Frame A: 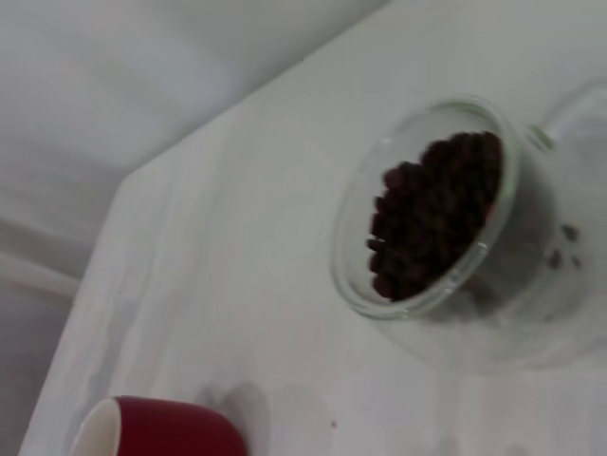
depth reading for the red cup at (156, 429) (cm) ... 32.2
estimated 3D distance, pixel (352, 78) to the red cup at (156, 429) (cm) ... 27.3
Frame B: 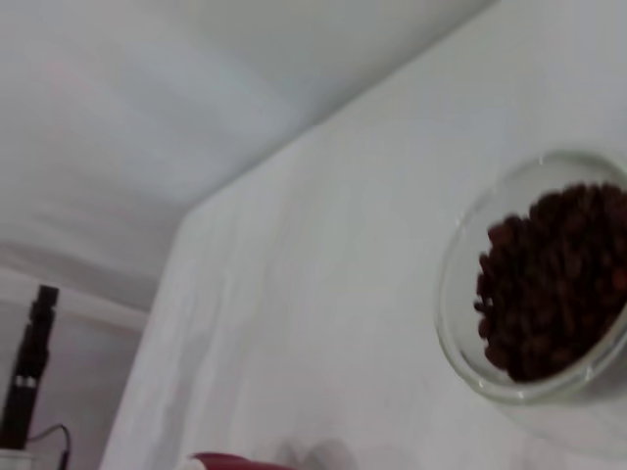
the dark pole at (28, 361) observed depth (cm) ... 51.1
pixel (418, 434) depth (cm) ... 30.8
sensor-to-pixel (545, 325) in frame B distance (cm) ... 19.8
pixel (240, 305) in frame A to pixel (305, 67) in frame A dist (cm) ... 21.8
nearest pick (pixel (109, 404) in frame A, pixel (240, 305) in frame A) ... pixel (109, 404) in frame A
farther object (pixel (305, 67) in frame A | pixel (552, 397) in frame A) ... pixel (305, 67) in frame A
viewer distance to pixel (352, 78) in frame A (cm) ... 42.7
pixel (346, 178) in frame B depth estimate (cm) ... 48.0
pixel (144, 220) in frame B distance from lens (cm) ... 94.7
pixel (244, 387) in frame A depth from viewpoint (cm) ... 37.6
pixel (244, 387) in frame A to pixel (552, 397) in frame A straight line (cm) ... 21.6
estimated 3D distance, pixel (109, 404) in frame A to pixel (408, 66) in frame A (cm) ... 27.8
